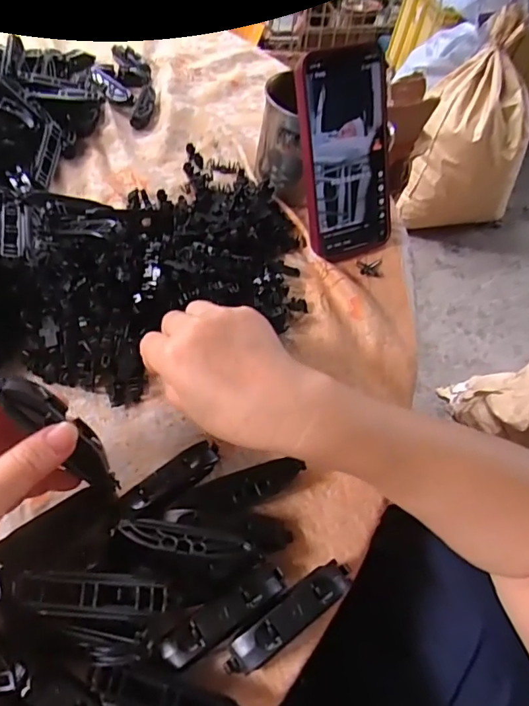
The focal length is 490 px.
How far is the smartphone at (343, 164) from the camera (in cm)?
40.6
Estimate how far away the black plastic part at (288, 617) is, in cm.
26.3
